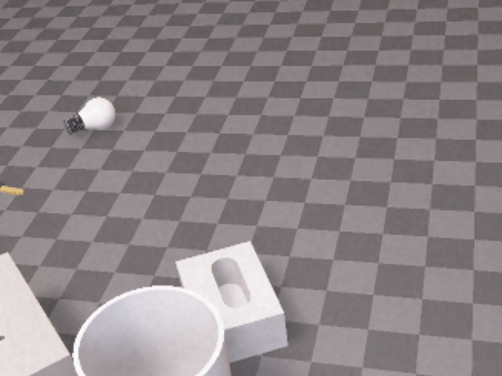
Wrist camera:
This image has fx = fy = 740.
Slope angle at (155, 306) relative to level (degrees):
89
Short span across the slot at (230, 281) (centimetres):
2
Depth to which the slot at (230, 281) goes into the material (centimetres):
3
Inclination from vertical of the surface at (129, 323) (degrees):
1
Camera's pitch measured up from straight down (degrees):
54
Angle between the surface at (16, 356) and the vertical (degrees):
90
